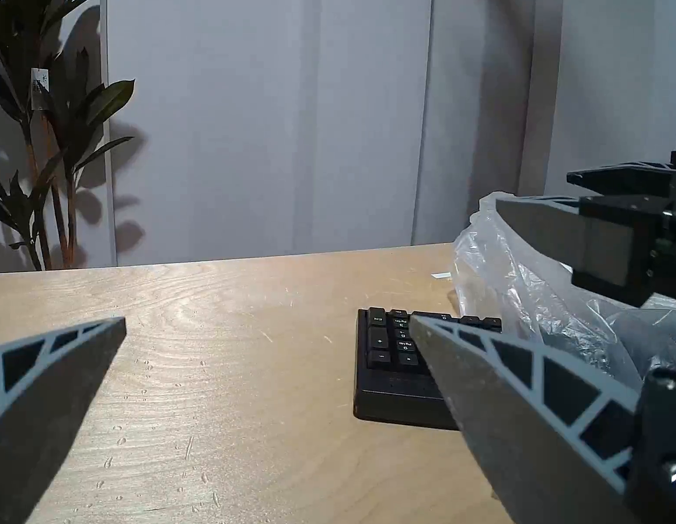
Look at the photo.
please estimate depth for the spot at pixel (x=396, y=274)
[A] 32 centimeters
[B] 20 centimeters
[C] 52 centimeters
[C] 52 centimeters
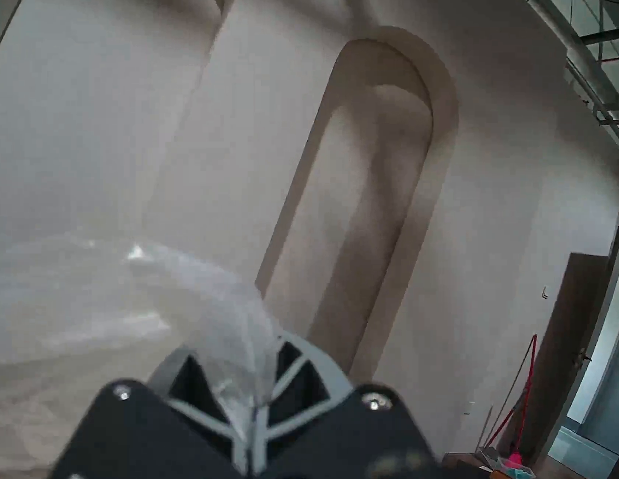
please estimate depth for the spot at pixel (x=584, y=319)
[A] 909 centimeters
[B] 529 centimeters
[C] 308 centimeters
[C] 308 centimeters
